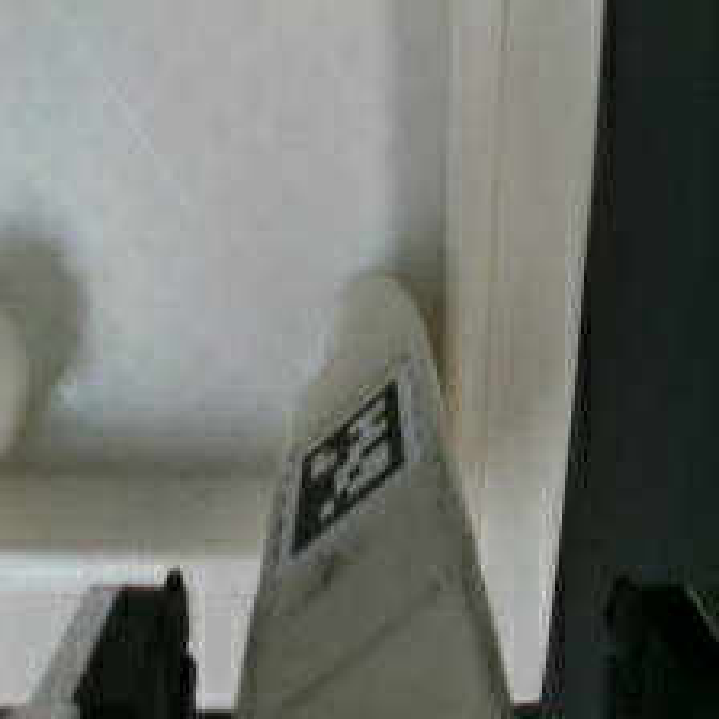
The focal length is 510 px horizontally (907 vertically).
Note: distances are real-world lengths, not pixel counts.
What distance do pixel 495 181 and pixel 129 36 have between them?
92mm

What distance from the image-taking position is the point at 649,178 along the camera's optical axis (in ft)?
0.456

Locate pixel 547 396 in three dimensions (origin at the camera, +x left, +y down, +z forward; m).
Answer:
(-0.044, 0.006, 0.121)

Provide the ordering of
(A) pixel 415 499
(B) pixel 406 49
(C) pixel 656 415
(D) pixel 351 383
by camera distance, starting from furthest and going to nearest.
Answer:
(C) pixel 656 415 → (B) pixel 406 49 → (D) pixel 351 383 → (A) pixel 415 499

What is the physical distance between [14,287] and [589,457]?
6.55 inches

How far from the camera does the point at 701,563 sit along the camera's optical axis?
0.163 m

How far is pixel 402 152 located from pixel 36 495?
115 millimetres

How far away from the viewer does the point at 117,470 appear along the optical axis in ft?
0.488

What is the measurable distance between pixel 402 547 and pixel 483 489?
65 mm

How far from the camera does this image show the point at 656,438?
154mm

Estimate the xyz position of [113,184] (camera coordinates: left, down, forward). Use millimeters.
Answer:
(66, -25, 134)

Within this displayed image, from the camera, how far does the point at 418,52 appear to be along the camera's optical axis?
129 millimetres

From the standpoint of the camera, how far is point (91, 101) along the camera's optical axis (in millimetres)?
130

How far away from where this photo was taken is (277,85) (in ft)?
0.427

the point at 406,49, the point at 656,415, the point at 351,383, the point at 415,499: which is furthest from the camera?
the point at 656,415

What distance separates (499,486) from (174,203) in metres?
0.094

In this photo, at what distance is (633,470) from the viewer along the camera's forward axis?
0.156 meters

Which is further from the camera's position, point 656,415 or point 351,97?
point 656,415

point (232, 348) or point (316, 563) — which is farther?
point (232, 348)

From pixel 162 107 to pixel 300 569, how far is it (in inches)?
3.49

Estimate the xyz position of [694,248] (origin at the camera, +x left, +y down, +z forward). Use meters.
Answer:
(-0.093, -0.017, 0.143)

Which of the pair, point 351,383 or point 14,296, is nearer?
point 351,383

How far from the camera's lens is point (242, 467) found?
150mm
